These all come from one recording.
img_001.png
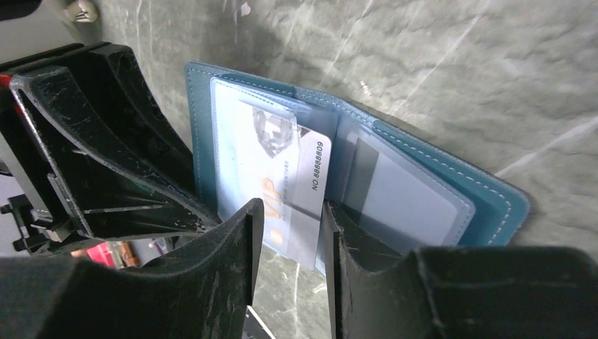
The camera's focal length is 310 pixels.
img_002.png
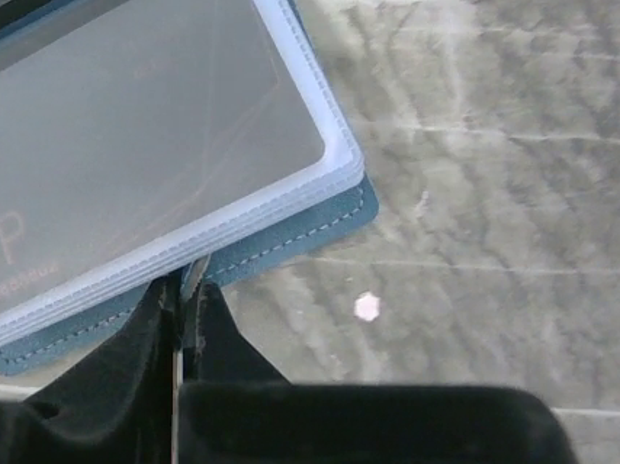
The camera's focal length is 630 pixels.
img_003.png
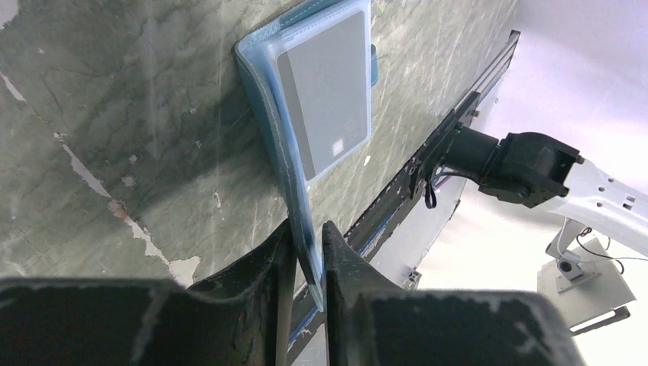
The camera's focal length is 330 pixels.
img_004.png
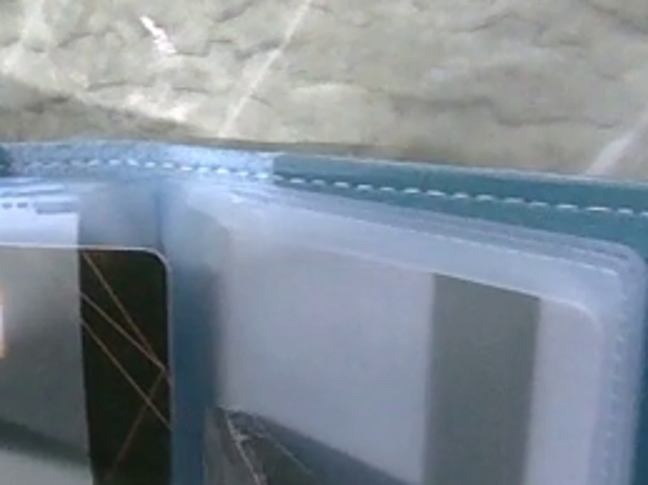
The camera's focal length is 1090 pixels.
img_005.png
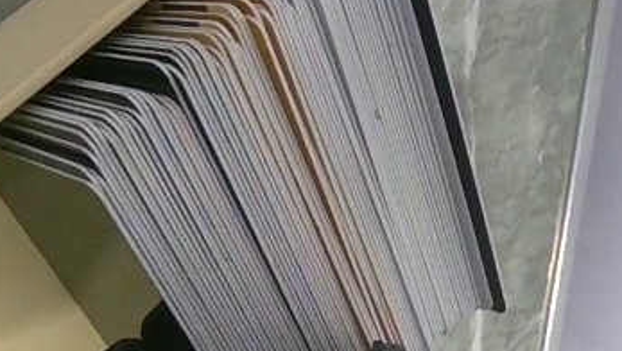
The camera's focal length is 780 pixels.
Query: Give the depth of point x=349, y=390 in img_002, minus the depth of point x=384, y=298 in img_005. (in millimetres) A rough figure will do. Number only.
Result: -114
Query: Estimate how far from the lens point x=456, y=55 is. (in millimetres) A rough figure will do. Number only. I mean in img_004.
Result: 133
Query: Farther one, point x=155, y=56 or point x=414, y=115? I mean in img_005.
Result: point x=414, y=115
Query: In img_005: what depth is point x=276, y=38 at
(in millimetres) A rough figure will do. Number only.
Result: 120
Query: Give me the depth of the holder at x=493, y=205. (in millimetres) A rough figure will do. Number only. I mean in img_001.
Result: 97
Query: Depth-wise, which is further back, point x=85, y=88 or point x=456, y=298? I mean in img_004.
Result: point x=85, y=88
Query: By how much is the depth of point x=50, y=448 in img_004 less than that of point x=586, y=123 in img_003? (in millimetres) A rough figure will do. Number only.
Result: 464
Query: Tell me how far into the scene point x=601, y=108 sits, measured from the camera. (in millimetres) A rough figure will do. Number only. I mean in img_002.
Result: 161
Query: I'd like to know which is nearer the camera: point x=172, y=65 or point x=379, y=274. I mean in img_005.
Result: point x=172, y=65
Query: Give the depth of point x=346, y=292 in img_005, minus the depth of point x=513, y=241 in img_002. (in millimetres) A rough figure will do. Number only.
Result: -27
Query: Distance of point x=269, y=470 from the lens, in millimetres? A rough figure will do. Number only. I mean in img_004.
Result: 113
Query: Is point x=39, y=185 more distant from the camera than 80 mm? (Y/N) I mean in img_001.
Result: Y
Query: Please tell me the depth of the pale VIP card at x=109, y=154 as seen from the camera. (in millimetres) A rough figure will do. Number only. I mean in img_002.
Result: 120
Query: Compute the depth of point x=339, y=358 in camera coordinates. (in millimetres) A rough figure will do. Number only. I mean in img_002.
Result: 172
